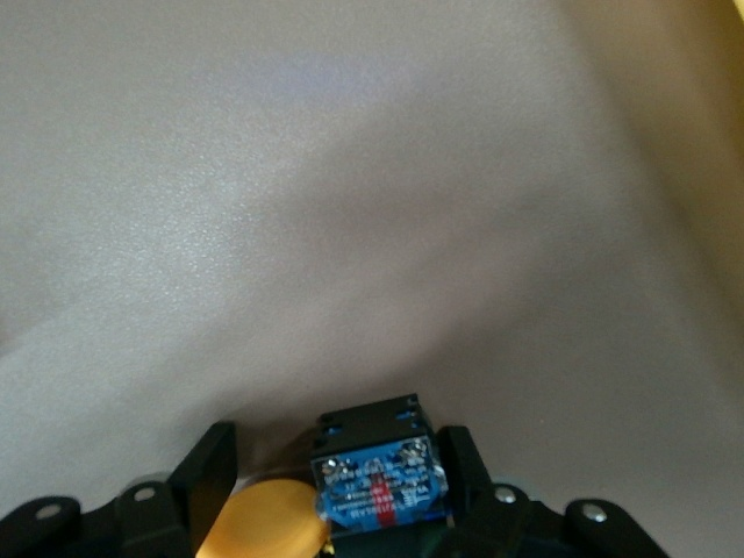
<question>Where in the image can you see the blue terminal block?</question>
<answer>column 378, row 477</answer>
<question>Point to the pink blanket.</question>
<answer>Not in this picture.</answer>
